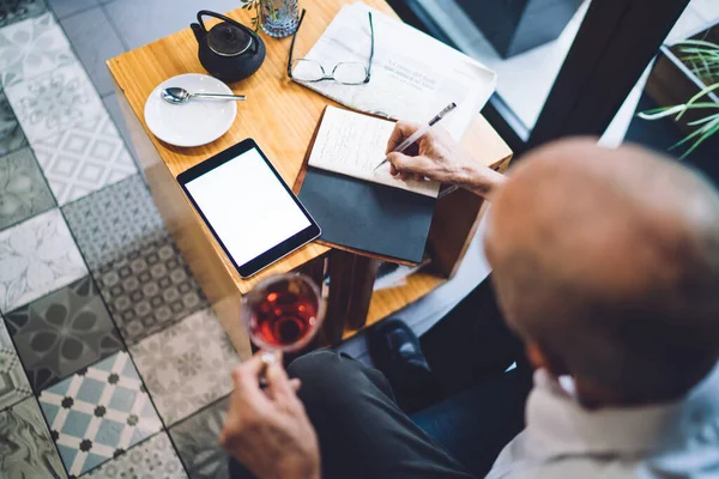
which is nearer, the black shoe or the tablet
the tablet
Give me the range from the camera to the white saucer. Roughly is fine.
1.5 m
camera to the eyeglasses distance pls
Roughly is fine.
1.5 m
